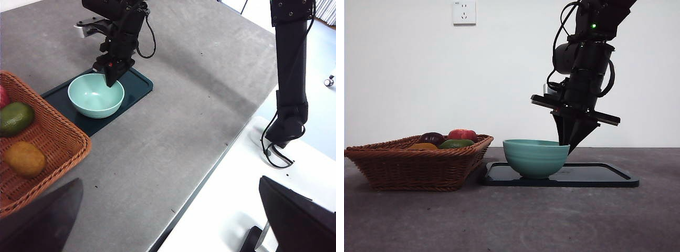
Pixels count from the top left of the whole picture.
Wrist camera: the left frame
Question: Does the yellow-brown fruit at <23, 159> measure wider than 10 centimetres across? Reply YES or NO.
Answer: NO

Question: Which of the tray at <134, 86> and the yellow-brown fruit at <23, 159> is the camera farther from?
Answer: the tray

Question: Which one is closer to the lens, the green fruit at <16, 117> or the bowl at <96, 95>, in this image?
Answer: the green fruit

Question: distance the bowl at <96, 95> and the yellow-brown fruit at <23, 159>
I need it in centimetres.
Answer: about 23.5 centimetres

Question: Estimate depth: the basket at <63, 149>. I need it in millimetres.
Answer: about 496 millimetres

